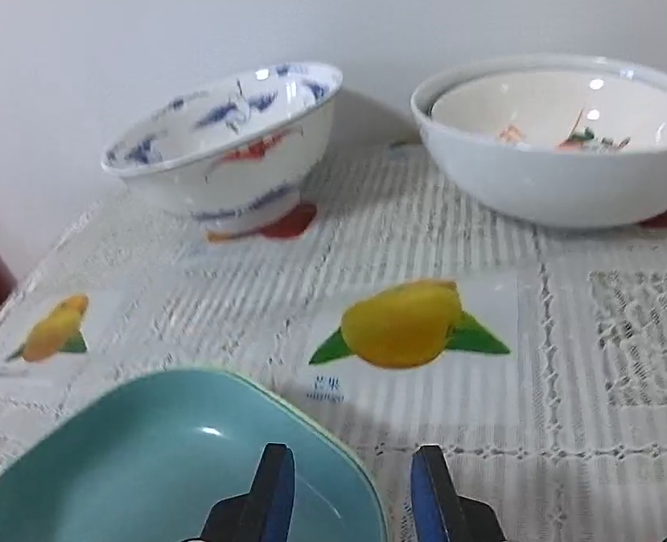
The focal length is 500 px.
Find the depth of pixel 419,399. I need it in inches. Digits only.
7.8
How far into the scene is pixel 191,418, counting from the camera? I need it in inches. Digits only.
7.6
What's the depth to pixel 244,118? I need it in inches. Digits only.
16.1
